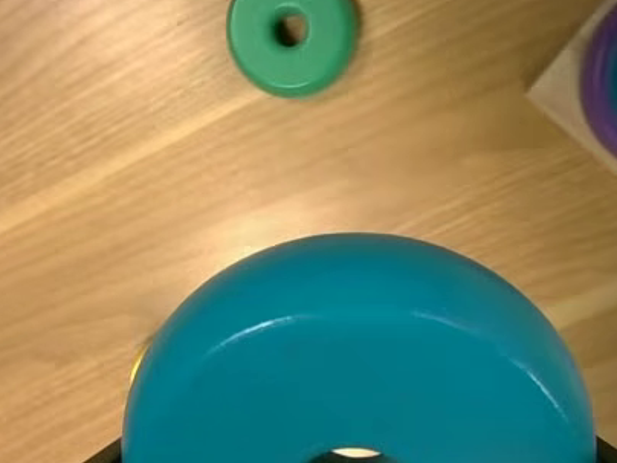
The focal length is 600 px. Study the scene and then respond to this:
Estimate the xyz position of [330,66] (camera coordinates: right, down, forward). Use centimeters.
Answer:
(1.0, -7.3, 26.9)

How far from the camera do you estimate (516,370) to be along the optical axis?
65 mm

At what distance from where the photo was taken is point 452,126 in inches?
11.17

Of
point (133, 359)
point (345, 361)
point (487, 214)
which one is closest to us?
point (345, 361)

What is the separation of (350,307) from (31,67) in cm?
29.4

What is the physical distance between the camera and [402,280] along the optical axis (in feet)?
0.22

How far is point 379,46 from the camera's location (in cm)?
28.2

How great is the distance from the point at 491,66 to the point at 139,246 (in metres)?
0.20

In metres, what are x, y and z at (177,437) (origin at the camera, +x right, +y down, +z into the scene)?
(-0.016, 0.025, 0.071)

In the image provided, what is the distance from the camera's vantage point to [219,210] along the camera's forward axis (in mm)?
308

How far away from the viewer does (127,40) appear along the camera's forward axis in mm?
298

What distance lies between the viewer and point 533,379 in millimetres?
65

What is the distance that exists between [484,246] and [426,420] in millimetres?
237

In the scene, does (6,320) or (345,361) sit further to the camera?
(6,320)

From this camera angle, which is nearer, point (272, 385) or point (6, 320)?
point (272, 385)

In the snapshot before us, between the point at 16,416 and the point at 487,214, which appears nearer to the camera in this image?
the point at 487,214

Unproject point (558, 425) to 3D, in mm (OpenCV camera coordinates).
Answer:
(29, 22, 66)

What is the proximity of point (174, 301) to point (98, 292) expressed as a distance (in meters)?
0.04

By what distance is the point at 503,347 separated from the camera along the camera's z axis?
0.06m

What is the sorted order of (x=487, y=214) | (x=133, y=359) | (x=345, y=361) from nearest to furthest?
(x=345, y=361) < (x=487, y=214) < (x=133, y=359)

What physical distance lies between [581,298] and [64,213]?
0.27 m

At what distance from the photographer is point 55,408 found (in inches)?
13.55

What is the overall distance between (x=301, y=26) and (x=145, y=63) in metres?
0.08
